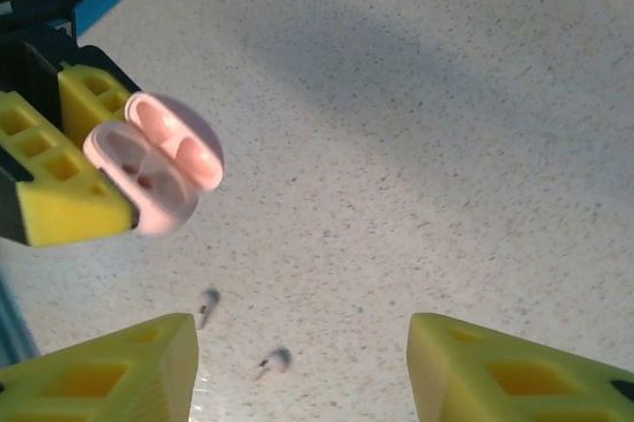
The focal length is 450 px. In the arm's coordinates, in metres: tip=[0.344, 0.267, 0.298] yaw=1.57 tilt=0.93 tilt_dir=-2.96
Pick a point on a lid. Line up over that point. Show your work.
Lid: pixel (171, 125)
Going straight down, the gripper lands at: (393, 369)
Error right in the image ≈ -0.059 m
Error up in the image ≈ 0.081 m
Image right, in the arm's axes = (cos(yaw), sin(yaw)) = (cos(1.57), sin(1.57)) = (0.001, 1.000)
Image up, in the arm's axes = (-sin(yaw), cos(yaw)) = (-1.000, 0.001)
Move = error right × image right + error up × image up = -0.059 × (0.001, 1.000) + 0.081 × (-1.000, 0.001) = (-0.081, -0.059) m
Goal = tip + move = (0.344, 0.267) + (-0.081, -0.059) = (0.263, 0.208) m
Length of the move = √((-0.081)² + (-0.059)²) = 0.100 m
Lined up before moving (within 0.02 m)? 0.100 ≥ 0.02, so no
